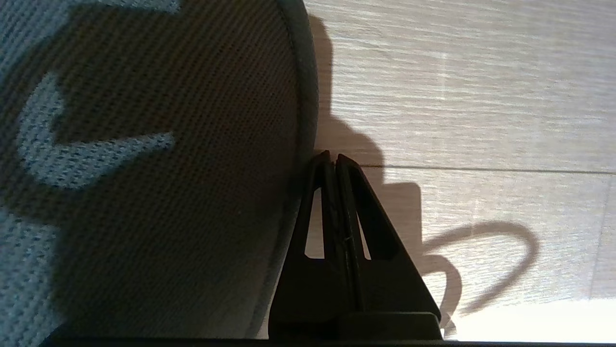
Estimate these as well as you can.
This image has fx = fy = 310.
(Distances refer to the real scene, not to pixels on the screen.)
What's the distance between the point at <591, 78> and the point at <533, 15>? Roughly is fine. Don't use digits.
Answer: four centimetres
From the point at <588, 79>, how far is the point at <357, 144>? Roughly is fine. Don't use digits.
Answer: eleven centimetres
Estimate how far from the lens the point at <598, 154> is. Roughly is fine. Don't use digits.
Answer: fourteen centimetres
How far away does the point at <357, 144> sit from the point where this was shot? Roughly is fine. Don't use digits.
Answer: thirteen centimetres
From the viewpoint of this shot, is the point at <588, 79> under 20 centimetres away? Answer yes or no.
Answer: yes
